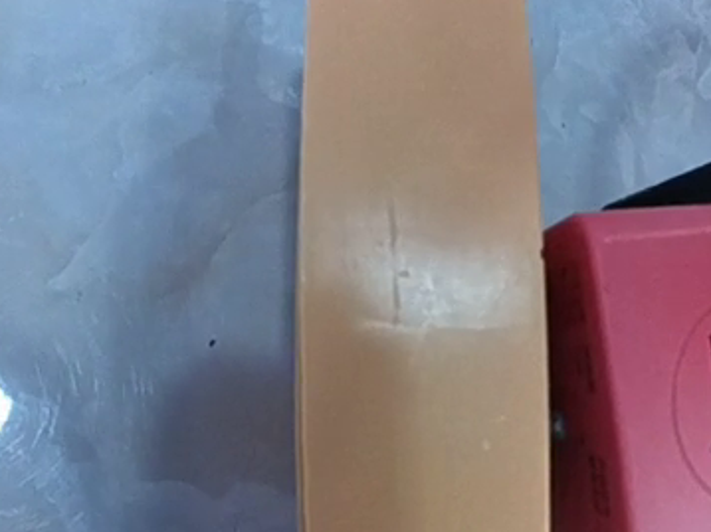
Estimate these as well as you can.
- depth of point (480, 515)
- About 7.9 centimeters.
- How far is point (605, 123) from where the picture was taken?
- About 18.3 centimeters.
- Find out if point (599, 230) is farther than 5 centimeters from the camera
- Yep.
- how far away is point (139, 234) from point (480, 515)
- About 8.7 centimeters.
